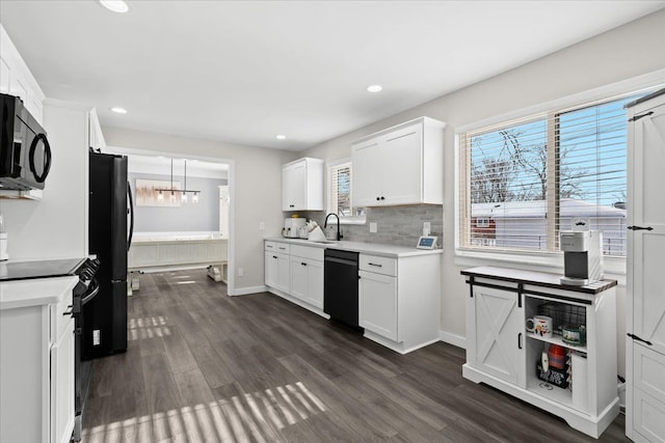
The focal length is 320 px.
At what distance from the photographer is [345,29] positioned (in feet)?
7.00

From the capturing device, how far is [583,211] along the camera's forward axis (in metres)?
2.33

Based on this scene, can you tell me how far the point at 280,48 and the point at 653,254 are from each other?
2.62m

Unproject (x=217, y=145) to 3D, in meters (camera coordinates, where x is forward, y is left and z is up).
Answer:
(5.05, 1.82, 1.20)

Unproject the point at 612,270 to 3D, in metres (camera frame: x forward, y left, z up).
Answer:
(2.12, -1.87, -0.33)

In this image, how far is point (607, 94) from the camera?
215 cm

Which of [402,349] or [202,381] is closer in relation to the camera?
[202,381]

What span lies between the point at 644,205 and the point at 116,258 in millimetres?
3798

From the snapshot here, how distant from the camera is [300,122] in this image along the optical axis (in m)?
4.14

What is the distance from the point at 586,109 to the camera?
2.31 meters

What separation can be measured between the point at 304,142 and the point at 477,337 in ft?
12.5

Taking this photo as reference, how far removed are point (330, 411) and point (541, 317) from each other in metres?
1.52

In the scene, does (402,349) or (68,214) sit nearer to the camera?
(68,214)

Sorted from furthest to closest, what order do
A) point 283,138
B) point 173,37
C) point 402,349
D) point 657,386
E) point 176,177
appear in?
point 176,177 > point 283,138 > point 402,349 > point 173,37 > point 657,386

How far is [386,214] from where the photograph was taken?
3.97 metres

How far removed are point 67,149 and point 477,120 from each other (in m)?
3.45

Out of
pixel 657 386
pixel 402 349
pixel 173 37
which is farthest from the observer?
pixel 402 349

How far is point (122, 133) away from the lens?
4.31 m

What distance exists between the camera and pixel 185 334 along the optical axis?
3396 millimetres

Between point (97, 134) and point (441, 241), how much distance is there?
3.69m

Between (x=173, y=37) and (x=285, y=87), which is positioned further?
(x=285, y=87)

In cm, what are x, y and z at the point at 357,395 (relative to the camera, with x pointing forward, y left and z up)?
(222, -18, -122)

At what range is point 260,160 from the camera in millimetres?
5453
